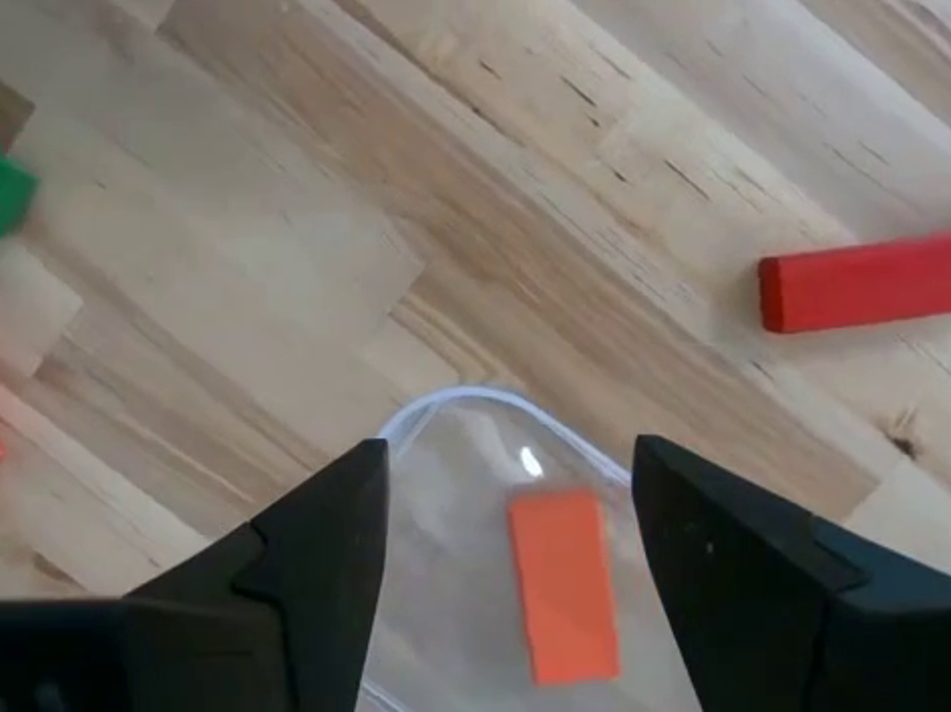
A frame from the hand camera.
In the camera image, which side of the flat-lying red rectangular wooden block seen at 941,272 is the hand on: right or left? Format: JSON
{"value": "left"}
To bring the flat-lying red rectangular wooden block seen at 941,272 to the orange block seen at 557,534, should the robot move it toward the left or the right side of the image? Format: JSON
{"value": "left"}
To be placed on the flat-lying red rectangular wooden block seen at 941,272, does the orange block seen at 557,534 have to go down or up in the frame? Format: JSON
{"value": "up"}
